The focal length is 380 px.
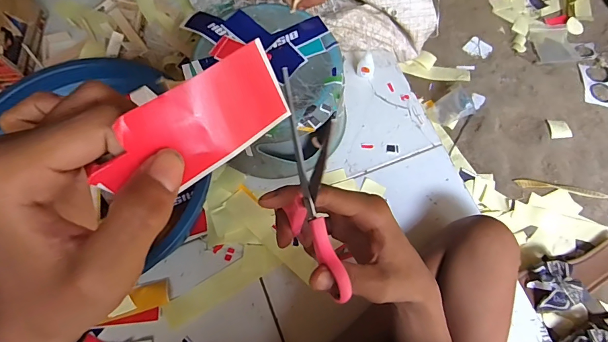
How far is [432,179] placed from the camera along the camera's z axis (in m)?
0.671

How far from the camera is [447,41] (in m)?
0.940

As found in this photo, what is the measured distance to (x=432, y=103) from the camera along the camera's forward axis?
0.850 metres

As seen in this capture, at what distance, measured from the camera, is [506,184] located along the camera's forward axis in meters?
0.756

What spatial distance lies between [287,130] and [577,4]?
3.247ft

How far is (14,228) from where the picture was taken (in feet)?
0.522

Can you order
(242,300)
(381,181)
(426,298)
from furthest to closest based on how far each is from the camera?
(381,181) → (242,300) → (426,298)

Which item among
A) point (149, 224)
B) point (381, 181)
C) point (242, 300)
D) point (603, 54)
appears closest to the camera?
point (149, 224)

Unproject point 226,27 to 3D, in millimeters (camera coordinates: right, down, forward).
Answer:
(-117, -220, 611)

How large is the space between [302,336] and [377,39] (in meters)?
0.576

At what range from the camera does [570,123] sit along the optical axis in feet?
2.666

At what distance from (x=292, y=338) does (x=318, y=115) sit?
13.75 inches

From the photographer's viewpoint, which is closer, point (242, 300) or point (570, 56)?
point (242, 300)

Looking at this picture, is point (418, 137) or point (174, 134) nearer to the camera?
point (174, 134)

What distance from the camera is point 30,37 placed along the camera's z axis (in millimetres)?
770

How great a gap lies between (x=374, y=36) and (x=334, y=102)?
0.892 ft

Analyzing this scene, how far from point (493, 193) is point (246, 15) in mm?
581

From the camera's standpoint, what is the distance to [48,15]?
845 mm

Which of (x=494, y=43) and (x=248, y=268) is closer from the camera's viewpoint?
(x=248, y=268)

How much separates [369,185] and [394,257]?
391 millimetres

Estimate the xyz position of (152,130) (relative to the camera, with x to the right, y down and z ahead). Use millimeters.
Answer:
(-65, -17, 175)

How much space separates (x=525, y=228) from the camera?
0.729m

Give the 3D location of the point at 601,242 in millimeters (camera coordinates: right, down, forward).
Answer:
(597, 143, 692)
